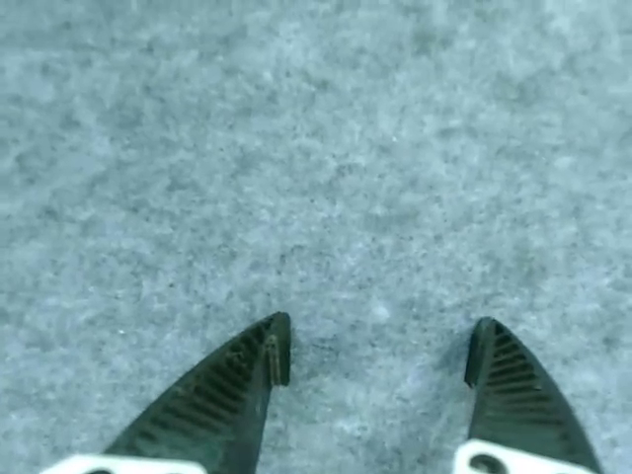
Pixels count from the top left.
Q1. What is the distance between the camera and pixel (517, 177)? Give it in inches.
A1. 4.7 inches

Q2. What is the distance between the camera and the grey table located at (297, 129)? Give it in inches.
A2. 4.7 inches

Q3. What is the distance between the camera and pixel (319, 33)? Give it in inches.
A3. 4.7 inches

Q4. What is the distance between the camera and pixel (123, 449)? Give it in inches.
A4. 3.0 inches

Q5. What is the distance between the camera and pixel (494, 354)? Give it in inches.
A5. 4.1 inches

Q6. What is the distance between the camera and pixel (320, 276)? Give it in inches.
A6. 4.8 inches

